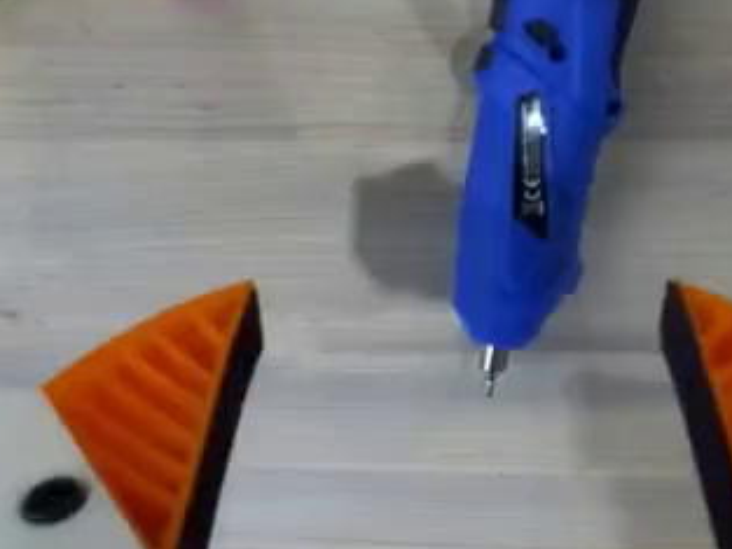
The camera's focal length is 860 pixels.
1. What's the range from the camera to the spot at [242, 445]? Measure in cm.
38.9 centimetres
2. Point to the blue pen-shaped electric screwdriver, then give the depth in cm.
[541, 124], 29.0 centimetres
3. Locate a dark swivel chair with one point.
no dark swivel chair in this image
